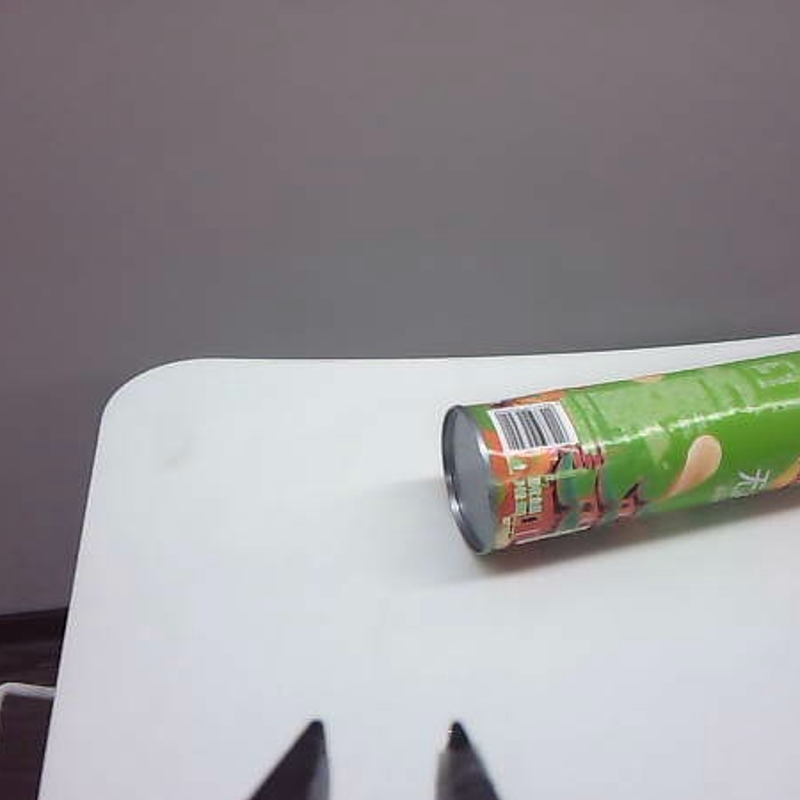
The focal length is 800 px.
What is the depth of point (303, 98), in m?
0.670
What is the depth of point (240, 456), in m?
0.408
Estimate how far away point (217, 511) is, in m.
0.379
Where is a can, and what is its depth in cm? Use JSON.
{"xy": [552, 463], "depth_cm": 32.9}
